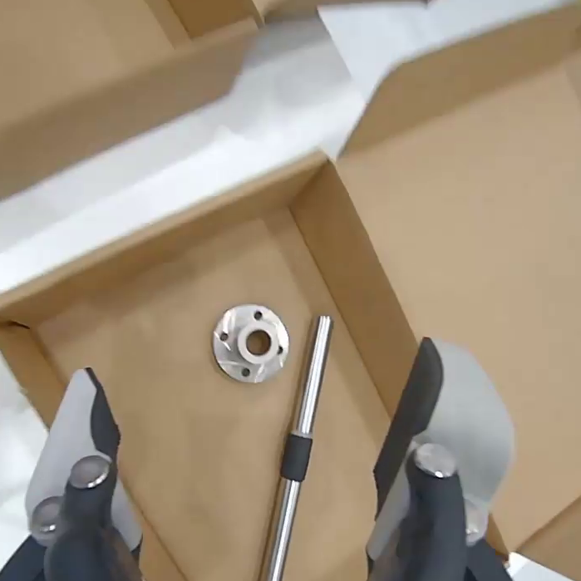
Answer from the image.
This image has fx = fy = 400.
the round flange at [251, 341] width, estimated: 5.4 centimeters
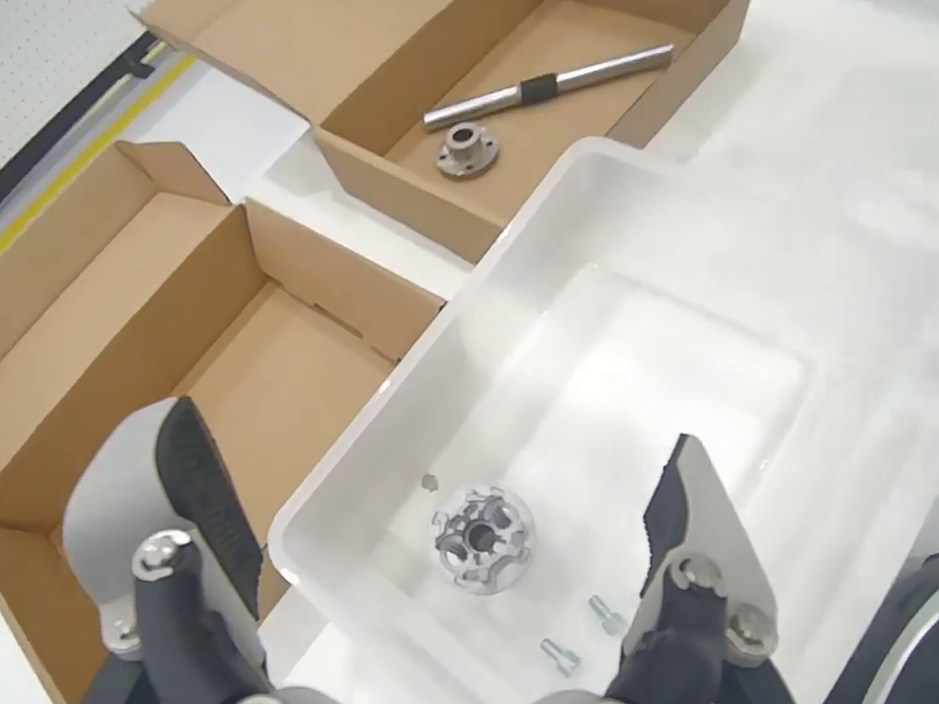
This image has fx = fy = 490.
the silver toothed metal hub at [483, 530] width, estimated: 5.9 centimeters
